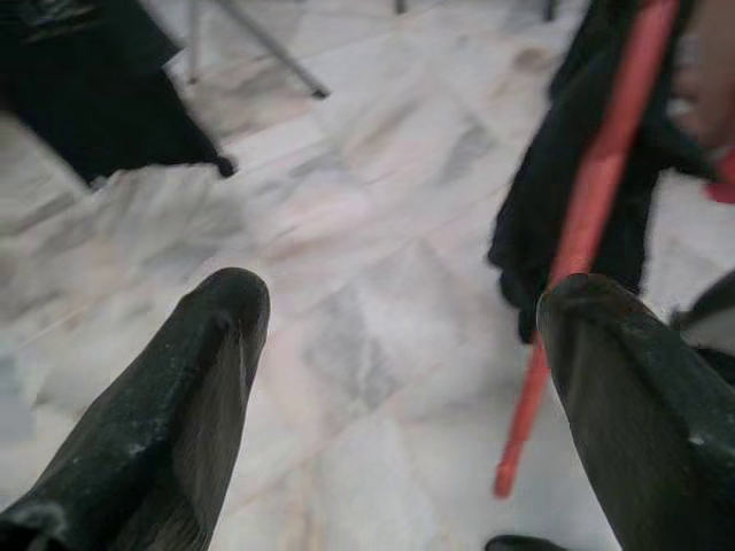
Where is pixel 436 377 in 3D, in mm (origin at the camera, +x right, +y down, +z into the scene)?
(129, 177, 843)

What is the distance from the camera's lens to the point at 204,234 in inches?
41.79

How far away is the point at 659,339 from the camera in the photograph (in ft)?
0.224

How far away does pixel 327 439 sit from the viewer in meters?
0.828

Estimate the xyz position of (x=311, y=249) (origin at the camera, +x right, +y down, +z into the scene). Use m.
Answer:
(-0.117, -0.066, 0.992)

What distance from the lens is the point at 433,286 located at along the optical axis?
2.984 ft

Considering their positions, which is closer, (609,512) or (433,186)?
(609,512)

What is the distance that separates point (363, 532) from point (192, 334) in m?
0.801

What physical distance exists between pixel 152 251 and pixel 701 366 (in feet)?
3.774

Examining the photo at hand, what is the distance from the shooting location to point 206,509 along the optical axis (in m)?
0.073

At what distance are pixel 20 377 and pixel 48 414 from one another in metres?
0.134

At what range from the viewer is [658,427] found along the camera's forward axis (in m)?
0.062

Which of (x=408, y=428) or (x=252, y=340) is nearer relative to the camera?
(x=252, y=340)

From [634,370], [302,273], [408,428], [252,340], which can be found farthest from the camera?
[302,273]

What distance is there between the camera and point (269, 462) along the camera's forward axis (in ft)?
2.712

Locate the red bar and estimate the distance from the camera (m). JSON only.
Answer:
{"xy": [585, 217], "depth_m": 0.280}

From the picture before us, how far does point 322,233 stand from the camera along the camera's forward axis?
3.291ft

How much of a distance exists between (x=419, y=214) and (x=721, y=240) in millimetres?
559
